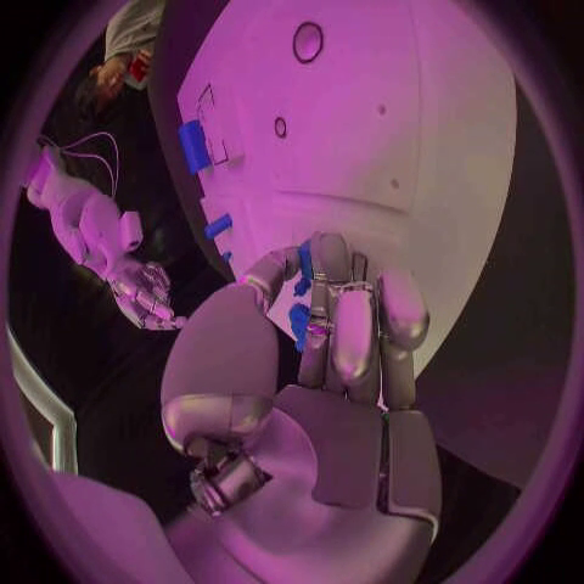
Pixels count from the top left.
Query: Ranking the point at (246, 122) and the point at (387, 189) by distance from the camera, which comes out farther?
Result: Farther: the point at (246, 122)
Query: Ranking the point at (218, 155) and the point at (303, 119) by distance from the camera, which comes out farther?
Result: Farther: the point at (218, 155)
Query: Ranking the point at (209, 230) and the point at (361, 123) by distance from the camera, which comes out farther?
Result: Farther: the point at (209, 230)
